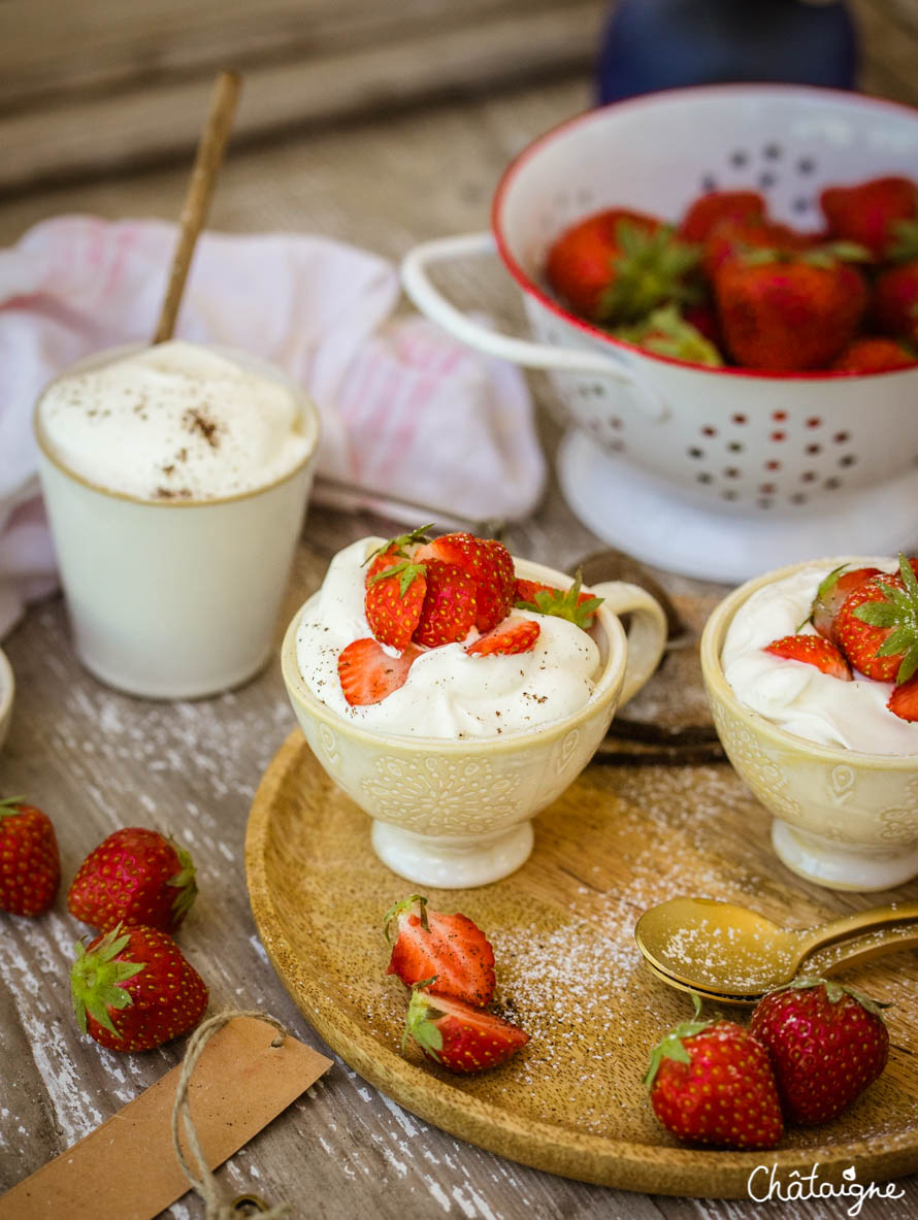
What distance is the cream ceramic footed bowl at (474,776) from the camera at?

approx. 533 millimeters

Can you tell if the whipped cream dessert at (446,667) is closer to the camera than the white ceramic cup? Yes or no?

yes

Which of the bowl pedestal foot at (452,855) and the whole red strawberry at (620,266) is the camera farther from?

the whole red strawberry

